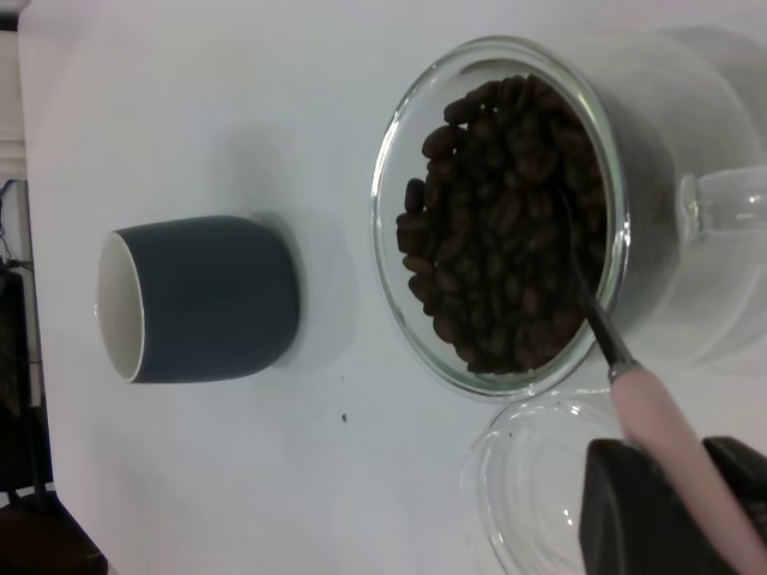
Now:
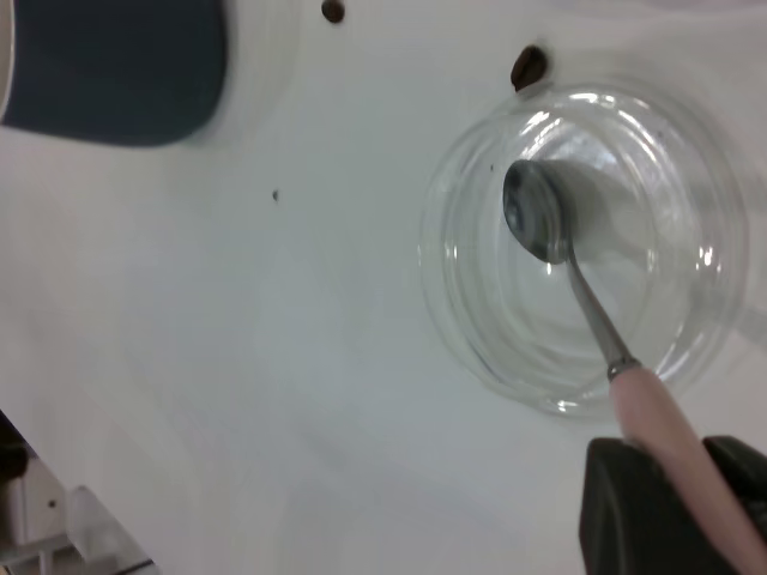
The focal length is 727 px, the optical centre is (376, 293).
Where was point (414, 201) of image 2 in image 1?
[455, 447]
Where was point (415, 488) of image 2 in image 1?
out of view
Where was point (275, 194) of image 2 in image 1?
[343, 417]
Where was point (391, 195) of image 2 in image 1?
[437, 438]
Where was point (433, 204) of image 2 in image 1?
[470, 452]
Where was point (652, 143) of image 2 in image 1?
hidden
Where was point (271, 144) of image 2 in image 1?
[339, 377]
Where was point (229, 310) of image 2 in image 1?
[311, 503]
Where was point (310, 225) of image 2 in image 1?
[375, 448]
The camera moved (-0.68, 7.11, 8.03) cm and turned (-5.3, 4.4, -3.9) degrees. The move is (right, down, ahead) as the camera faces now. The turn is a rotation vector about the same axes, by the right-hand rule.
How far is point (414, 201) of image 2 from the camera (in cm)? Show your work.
Match in image 1: (455, 447)
Lens distortion: small
Without the rotation = (455, 447) rotated by (5.3, -4.4, 3.9) degrees = (390, 380)
Shift in y = 380 − 201 = 179 px
Pixels from centre = 380 − 293 = 87 px
Depth = (focal length × move down − pixels from centre × move ahead) ÷ shift = (727 × 7.11 − 87 × 8.03) ÷ 179 = (5168.97 − 698.61) ÷ 179 = 4470.36 ÷ 179 = 25.0 cm
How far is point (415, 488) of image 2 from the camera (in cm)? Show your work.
Match in image 1: out of view, so can't triangulate
Depth by eye ≈ 26.5 cm
